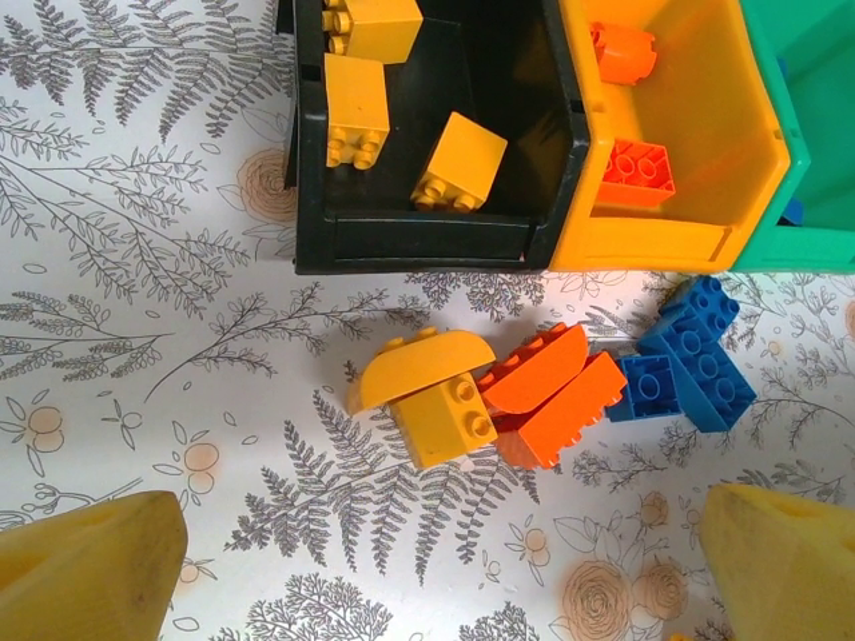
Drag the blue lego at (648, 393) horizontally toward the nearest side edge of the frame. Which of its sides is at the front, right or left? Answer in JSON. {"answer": "right"}
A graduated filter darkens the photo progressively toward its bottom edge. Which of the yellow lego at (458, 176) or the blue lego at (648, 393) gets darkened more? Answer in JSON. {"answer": "the blue lego"}
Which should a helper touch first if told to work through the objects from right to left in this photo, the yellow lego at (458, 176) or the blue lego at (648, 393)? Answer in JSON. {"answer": "the blue lego"}
